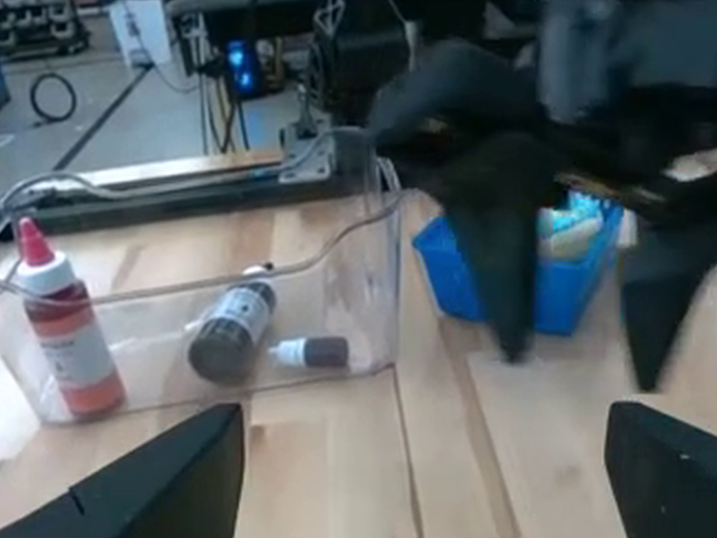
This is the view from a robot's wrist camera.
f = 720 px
Distance from the jaw tips to the blue basket located at (567, 277) along the approach axis in centimetres?

30.6 cm

Approach-axis distance from fingertips to the small red-capped bottle located at (60, 306), please. Answer in centimetres.

26.8 cm

How far is the small red-capped bottle located at (60, 306) displaced sideways from the gripper fingers in centimetres?

Left by 17.6 cm

which way to nudge the arm for the blue basket located at (567, 277), left or right

Right

